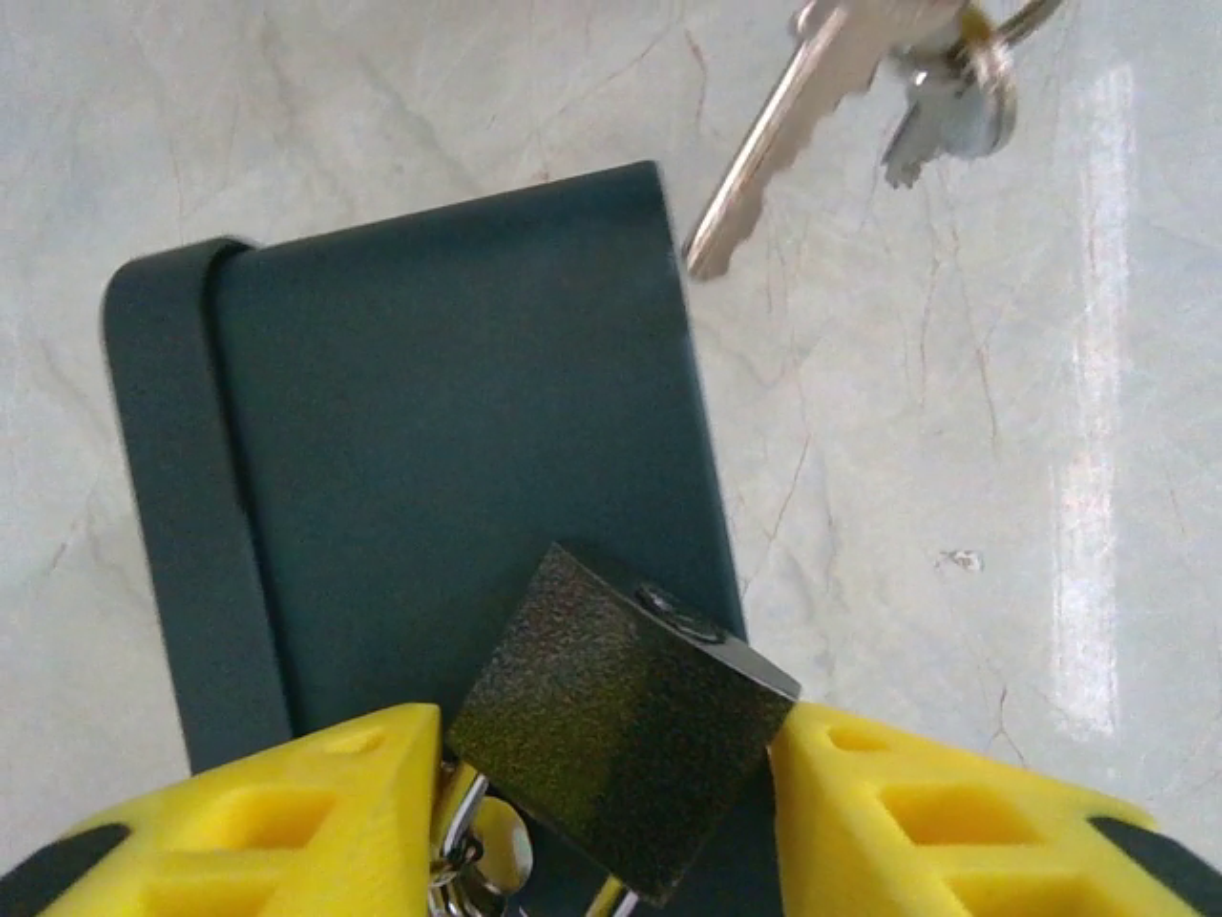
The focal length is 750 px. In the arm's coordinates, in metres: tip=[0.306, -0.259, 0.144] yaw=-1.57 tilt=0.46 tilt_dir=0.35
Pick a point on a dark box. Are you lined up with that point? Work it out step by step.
Dark box: at (461, 461)
Where the gripper would land: (606, 744)
Offset right in the picture ≈ -0.020 m
Offset up in the picture ≈ 0.035 m
Picture right, in the arm's axes = (cos(yaw), sin(yaw)) = (cos(-1.57), sin(-1.57)) = (0.001, -1.000)
Picture up, in the arm's axes = (-sin(yaw), cos(yaw)) = (1.000, 0.001)
Move = offset right × picture right + offset up × picture up = -0.020 × (0.001, -1.000) + 0.035 × (1.000, 0.001) = (0.035, 0.020) m
Target = tip + move = (0.306, -0.259) + (0.035, 0.020) = (0.341, -0.239) m
Distance to move = √(0.035² + 0.020²) = 0.040 m
Lined up (within 0.02 m)? 0.040 ≥ 0.02, so no
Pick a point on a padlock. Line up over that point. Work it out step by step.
Padlock: at (621, 755)
Where the gripper would land: (606, 744)
Offset right in the picture ≈ 0.003 m
Offset up in the picture ≈ 0.004 m
Picture right, in the arm's axes = (cos(yaw), sin(yaw)) = (cos(-1.57), sin(-1.57)) = (0.001, -1.000)
Picture up, in the arm's axes = (-sin(yaw), cos(yaw)) = (1.000, 0.001)
Move = offset right × picture right + offset up × picture up = 0.003 × (0.001, -1.000) + 0.004 × (1.000, 0.001) = (0.004, -0.003) m
Target = tip + move = (0.306, -0.259) + (0.004, -0.003) = (0.310, -0.262) m
Distance to move = √(0.004² + (-0.003)²) = 0.005 m
Lined up to begin with (within 0.02 m)? 0.005 < 0.02, so yes
